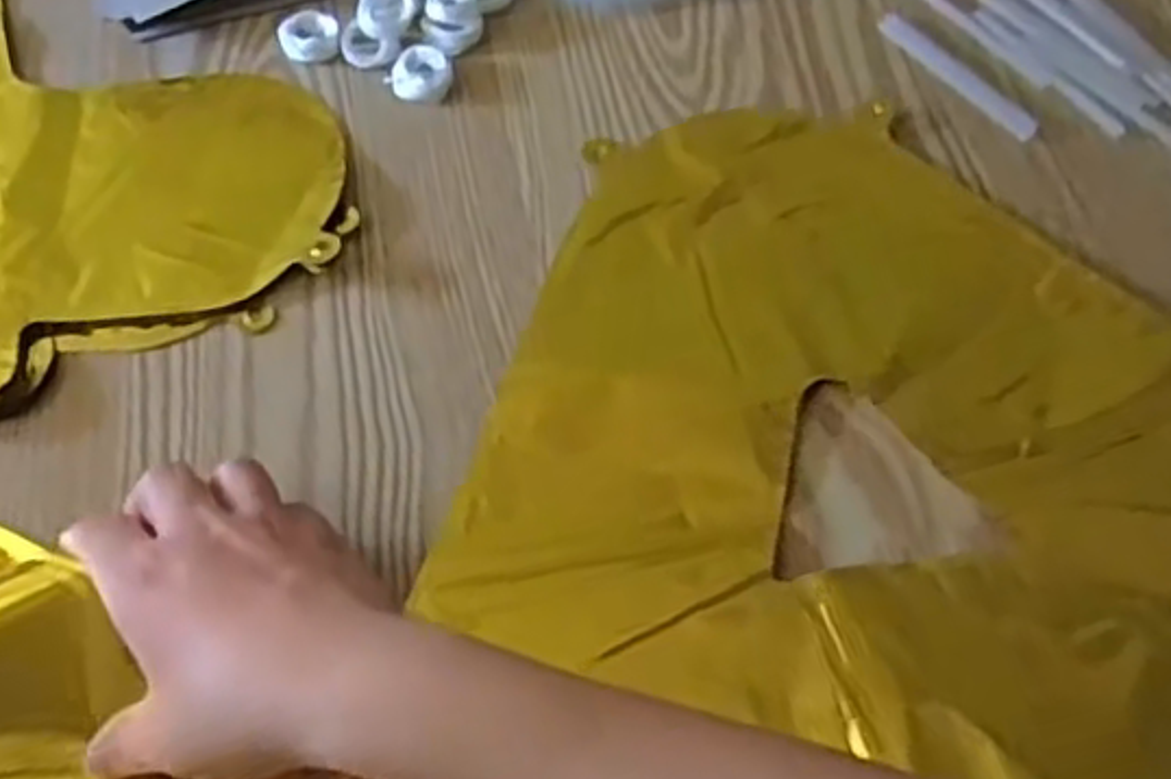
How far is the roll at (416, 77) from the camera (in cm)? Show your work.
Opposite edges: (386, 80), (454, 80)
Real size ≈ 2.8 cm
Apparent size = 454 - 386 = 68 px
Focal length ≈ 1330 px
Distance = focal length * real size / apparent size = 1330 * 2.8 / 68 = 54.8 cm
